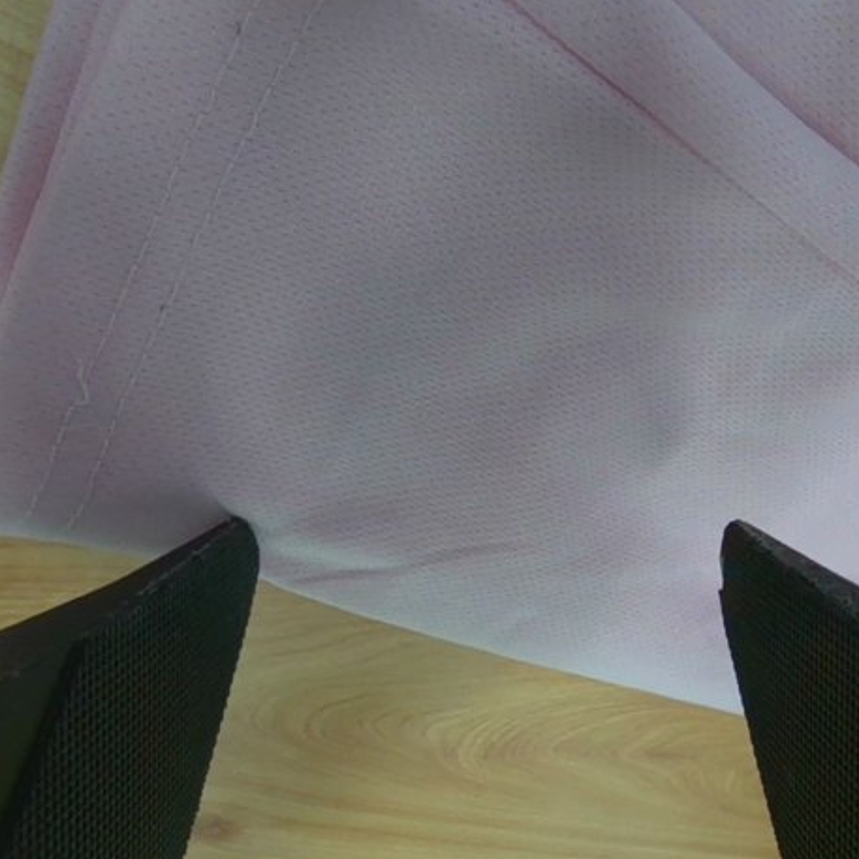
In a straight line, how far is the pink cloth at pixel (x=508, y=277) from the fingertips in cm? Use a full sentence. Answer: The distance from the fingertips to the pink cloth is 4.7 centimetres.
